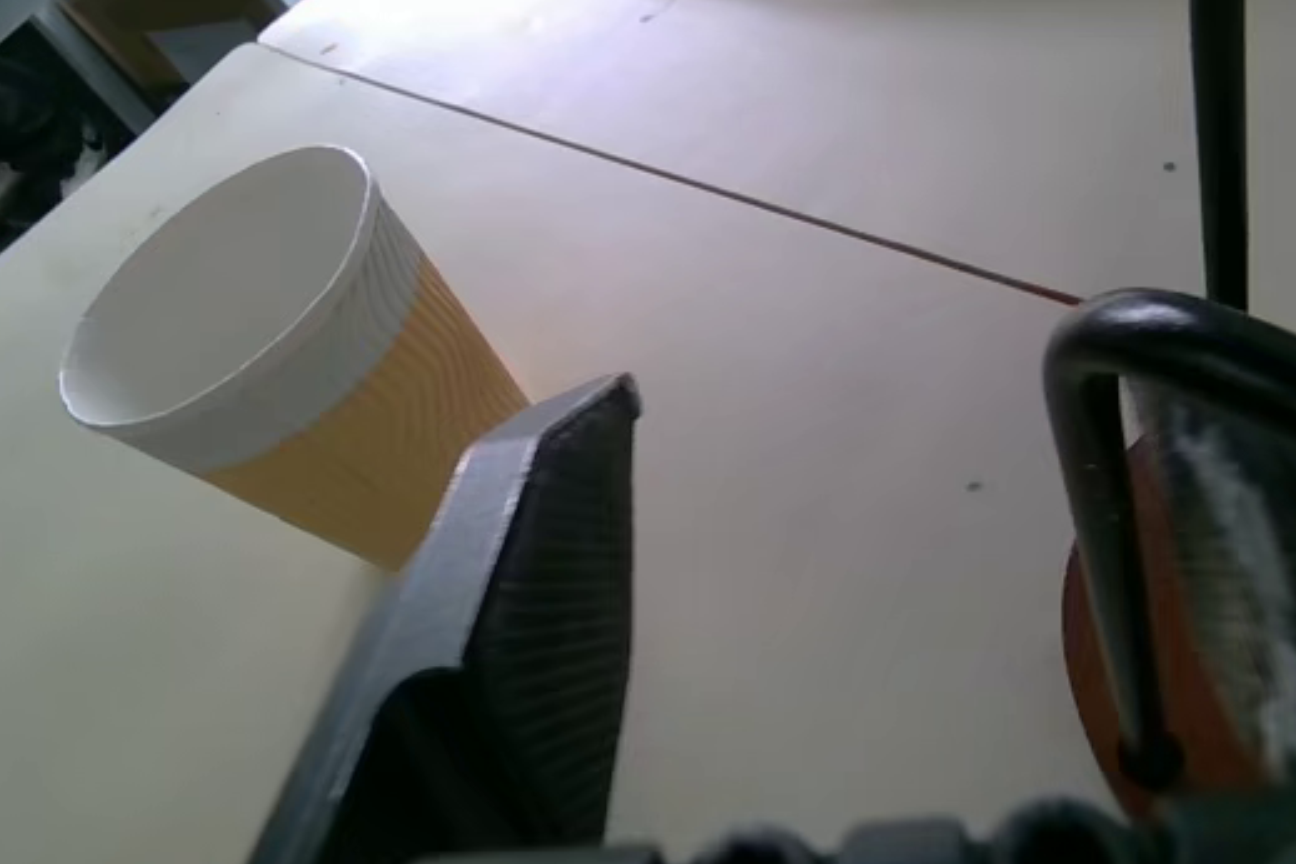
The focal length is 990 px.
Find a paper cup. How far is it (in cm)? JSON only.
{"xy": [278, 345], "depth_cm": 17.2}
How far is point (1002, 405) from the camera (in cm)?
21.6
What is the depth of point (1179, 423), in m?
0.083
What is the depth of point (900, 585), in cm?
19.5
